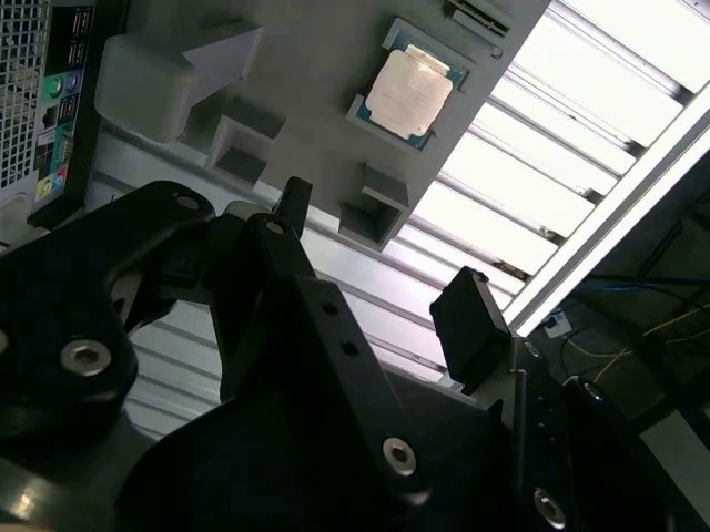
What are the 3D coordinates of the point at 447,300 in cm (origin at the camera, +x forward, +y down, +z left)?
(14.6, 1.2, -3.1)

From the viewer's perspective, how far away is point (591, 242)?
0.335 m

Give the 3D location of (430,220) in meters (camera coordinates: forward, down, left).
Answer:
(0.331, -0.033, -0.058)

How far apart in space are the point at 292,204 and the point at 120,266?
0.192 feet

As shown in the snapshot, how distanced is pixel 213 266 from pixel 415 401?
54 millimetres

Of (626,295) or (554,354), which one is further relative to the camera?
(554,354)

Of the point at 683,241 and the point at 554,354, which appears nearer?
the point at 683,241

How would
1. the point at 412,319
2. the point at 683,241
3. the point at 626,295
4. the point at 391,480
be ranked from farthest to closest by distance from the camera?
the point at 626,295 → the point at 683,241 → the point at 412,319 → the point at 391,480

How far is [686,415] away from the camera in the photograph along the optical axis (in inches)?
46.93

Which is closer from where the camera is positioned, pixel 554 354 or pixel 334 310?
pixel 334 310

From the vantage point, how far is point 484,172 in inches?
12.20

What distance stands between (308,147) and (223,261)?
21.2 centimetres

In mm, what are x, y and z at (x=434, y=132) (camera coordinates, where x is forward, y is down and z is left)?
(281, -85, -52)

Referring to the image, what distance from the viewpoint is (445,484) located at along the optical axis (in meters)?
0.070

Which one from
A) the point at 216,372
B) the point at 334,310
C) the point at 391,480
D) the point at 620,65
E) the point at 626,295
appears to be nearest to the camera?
the point at 391,480

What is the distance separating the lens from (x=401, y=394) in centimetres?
8.6

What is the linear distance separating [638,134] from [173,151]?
1.050ft

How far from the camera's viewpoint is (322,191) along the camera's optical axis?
1.037 ft

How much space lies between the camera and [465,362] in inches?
4.94

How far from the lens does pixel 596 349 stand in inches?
56.53

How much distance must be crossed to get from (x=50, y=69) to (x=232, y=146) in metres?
0.106

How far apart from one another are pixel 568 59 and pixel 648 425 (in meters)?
1.781

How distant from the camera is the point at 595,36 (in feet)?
0.861
